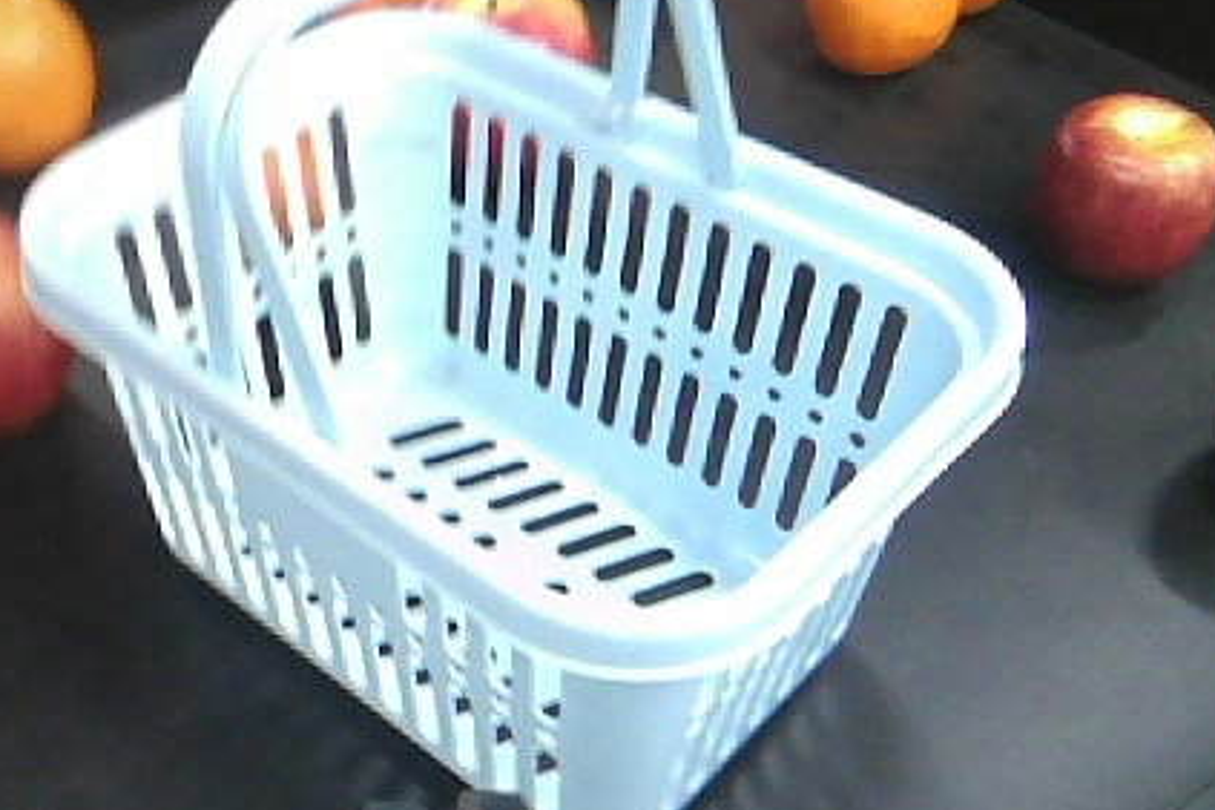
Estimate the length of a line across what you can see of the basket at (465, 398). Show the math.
True span ~ 22.9 cm
Endpoints: (240, 604), (747, 142)
Apparent span = sqrt((747 - 240)**2 + (604 - 142)**2) = 686 px
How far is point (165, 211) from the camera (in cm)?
48.6
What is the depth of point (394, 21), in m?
0.51
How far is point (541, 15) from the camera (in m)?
0.66
